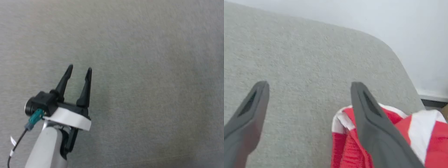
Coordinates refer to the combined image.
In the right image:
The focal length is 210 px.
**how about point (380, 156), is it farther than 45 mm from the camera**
Yes

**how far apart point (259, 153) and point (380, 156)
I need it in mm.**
137 mm

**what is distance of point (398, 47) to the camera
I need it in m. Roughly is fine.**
0.63 m

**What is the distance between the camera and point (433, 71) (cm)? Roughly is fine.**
72 cm

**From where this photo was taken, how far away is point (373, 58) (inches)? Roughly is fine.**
14 in

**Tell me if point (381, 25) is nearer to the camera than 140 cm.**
Yes

